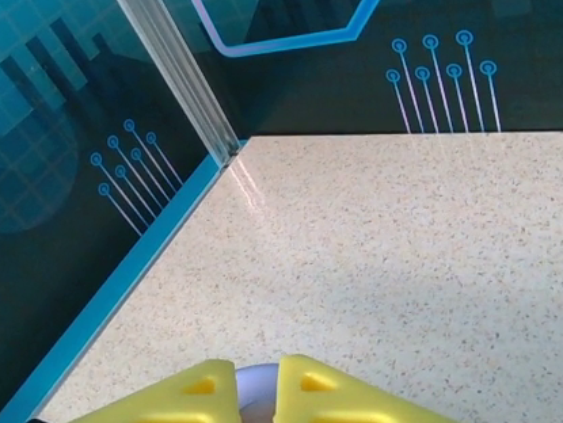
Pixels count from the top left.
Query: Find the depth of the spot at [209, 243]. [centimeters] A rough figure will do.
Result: 69 cm
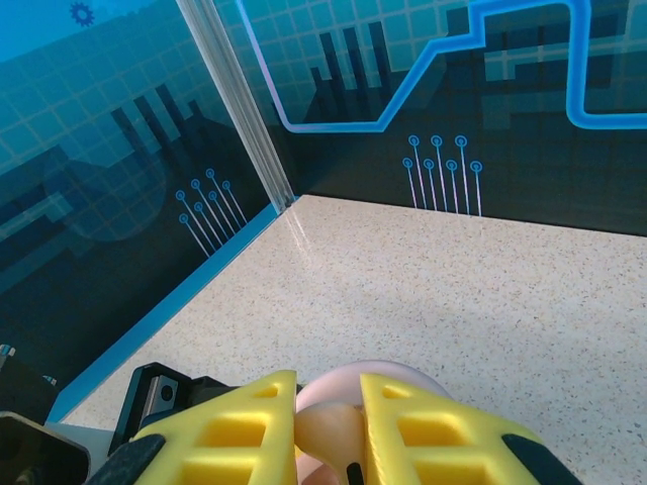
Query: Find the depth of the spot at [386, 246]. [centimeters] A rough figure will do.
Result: 63 cm
